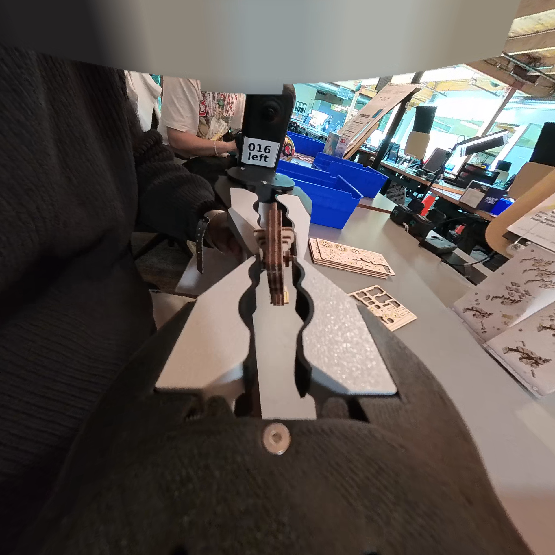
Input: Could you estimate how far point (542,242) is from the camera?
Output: About 38.6 centimetres.
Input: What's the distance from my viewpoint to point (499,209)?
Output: About 176.2 centimetres.
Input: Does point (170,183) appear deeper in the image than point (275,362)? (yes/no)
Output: Yes.
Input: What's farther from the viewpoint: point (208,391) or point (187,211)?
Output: Point (187,211).
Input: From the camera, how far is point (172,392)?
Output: About 6.3 centimetres.
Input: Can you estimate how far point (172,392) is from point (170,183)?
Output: About 35.1 centimetres.
